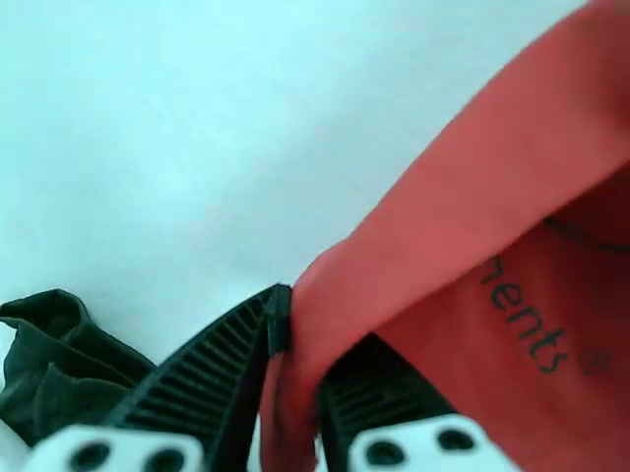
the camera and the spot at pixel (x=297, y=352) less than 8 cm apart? no
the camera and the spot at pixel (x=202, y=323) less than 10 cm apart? no
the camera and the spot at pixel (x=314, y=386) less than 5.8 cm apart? no
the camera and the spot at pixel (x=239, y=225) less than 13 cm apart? no
